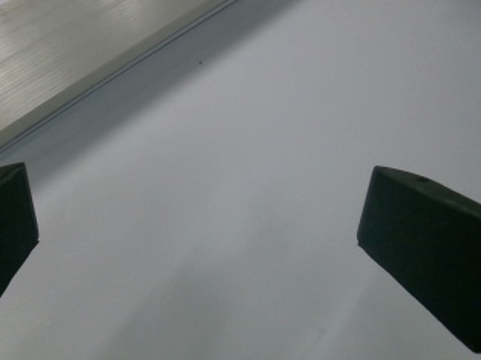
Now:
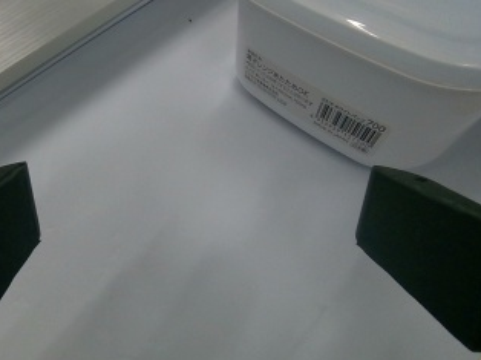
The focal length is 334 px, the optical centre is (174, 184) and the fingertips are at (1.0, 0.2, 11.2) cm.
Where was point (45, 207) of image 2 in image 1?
[66, 231]
